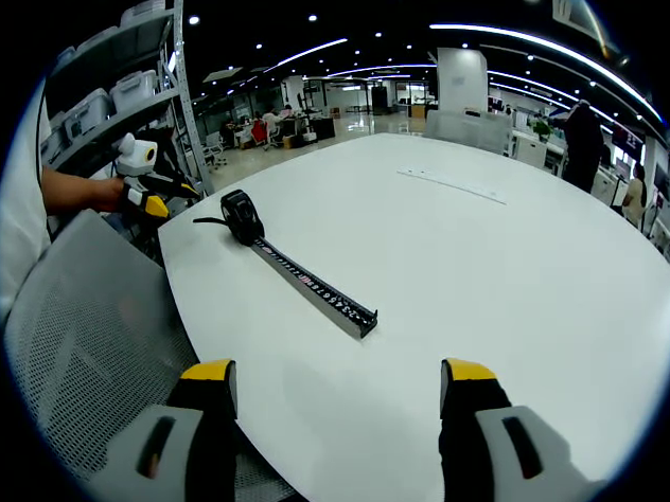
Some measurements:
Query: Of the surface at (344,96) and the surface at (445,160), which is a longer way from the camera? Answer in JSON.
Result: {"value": "surface at (344,96)"}
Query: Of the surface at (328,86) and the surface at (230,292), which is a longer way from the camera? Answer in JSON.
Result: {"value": "surface at (328,86)"}
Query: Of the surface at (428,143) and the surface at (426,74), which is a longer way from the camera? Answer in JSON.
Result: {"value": "surface at (426,74)"}
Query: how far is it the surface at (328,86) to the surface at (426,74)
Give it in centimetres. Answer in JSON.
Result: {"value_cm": 281.3}
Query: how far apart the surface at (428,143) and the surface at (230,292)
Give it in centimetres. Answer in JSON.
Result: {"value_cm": 95.4}
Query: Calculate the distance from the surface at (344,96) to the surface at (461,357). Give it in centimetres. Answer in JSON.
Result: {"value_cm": 682.7}
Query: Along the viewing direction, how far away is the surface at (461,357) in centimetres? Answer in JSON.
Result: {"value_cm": 17.1}
